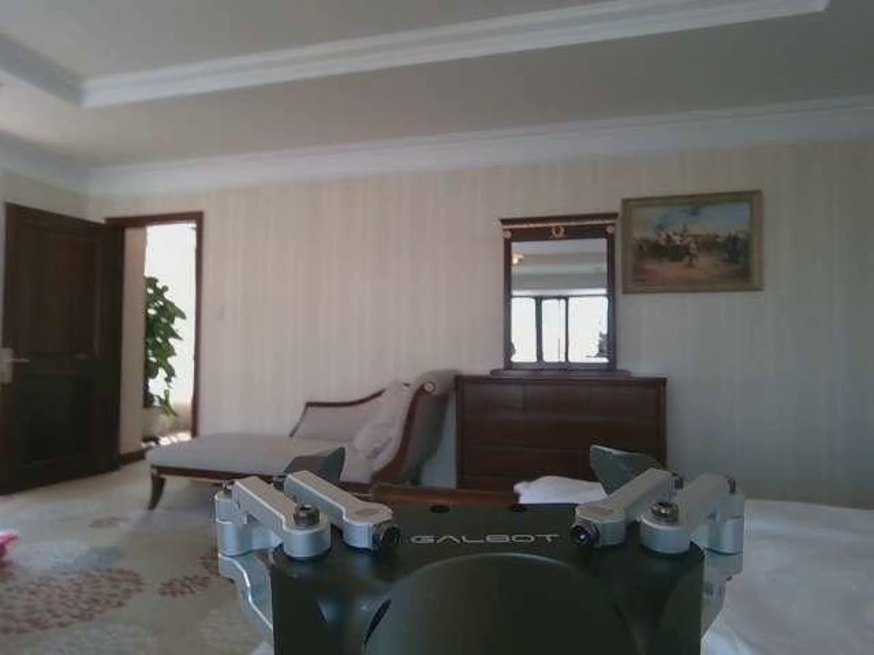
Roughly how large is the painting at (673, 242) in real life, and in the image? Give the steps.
Physical span ~ 79.9 cm
Edges: (623, 243), (759, 241)
Span in pixels = sqrt((759 - 623)**2 + (243 - 241)**2) = 136 px
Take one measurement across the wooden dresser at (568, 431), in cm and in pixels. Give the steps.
Physical span ~ 115.1 cm
Edges: (456, 431), (664, 431)
Span in pixels = 664 - 456 = 208 px
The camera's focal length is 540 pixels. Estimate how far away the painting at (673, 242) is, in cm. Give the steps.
Depth = focal length * physical span / span in pixels = 540 * 79.9 / 136 = 317.2 cm
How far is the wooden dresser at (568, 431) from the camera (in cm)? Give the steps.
Depth = focal length * physical span / span in pixels = 540 * 115.1 / 208 = 298.8 cm
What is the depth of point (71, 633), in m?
1.91
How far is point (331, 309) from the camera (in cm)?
392.2
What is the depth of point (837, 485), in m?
3.12
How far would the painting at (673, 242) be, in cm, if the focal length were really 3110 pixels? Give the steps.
Depth = focal length * physical span / span in pixels = 3110 * 79.9 / 136 = 1827.1 cm
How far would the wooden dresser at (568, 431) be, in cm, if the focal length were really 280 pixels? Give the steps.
Depth = focal length * physical span / span in pixels = 280 * 115.1 / 208 = 154.9 cm
